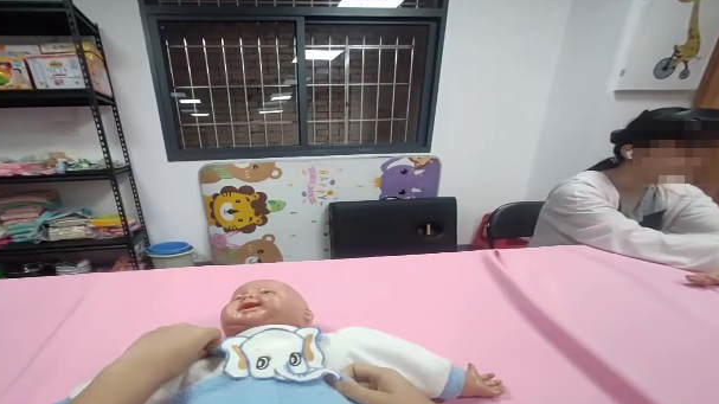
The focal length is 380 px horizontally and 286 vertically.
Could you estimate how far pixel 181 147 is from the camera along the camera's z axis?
2183mm

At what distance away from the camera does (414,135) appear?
2681mm

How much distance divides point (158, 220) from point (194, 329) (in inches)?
84.67

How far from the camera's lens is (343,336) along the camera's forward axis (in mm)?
400

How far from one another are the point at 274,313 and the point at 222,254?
200.4cm

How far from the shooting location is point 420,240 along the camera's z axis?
271.6 centimetres

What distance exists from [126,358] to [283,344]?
15.1cm

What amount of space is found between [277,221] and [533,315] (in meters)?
1.940

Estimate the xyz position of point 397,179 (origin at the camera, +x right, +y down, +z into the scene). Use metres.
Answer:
(0.229, -0.180, 2.648)

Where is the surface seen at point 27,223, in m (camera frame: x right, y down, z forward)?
(-1.967, 0.142, 1.939)

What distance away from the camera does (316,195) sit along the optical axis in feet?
8.031

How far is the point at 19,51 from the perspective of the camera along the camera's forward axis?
1708mm

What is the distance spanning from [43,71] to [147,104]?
19.44 inches

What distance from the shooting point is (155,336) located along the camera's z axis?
323mm

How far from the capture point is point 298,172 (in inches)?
92.05

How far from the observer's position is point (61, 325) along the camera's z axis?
0.505 meters

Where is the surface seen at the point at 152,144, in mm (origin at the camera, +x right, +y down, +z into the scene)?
(-1186, -449, 2096)

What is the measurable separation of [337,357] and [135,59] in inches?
95.43
